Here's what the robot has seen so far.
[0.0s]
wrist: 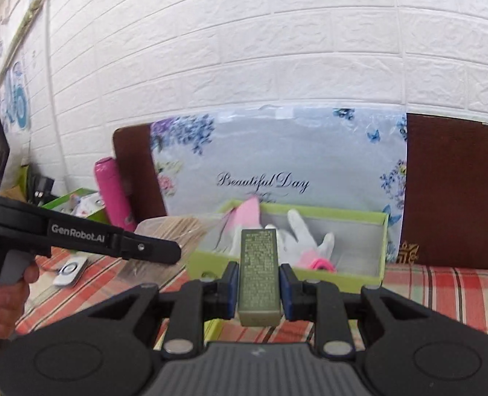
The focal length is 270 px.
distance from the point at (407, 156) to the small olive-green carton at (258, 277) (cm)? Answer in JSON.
{"value_cm": 32.5}
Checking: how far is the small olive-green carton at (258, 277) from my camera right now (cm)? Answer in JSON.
{"value_cm": 11.8}
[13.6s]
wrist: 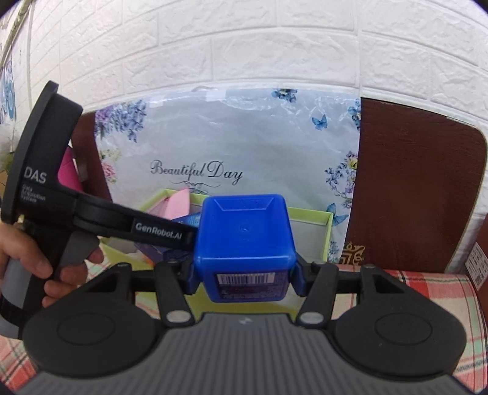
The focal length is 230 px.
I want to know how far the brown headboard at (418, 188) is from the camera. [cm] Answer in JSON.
{"value_cm": 23.1}
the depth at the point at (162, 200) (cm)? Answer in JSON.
{"value_cm": 37.1}
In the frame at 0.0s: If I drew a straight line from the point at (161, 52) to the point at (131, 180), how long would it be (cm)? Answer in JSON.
{"value_cm": 31.7}
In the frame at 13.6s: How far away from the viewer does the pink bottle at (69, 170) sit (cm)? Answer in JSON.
{"value_cm": 42.7}
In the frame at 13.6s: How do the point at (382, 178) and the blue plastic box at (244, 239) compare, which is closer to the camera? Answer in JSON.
{"value": "blue plastic box at (244, 239)"}
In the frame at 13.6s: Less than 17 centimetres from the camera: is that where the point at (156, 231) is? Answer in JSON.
{"value": true}
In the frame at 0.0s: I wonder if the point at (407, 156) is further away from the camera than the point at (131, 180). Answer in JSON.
{"value": false}
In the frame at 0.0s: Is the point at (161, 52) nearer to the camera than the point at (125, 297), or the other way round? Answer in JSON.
{"value": "point at (125, 297)"}
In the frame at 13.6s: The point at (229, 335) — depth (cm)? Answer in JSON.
{"value_cm": 4.9}
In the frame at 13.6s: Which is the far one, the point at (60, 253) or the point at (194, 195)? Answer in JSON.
{"value": "point at (194, 195)"}
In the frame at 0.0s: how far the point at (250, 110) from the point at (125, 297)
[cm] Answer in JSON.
{"value_cm": 39.6}
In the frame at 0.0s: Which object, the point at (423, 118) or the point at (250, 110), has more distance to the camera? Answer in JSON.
{"value": "point at (250, 110)"}
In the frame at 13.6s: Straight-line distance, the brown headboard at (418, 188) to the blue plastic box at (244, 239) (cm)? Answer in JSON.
{"value_cm": 25.8}
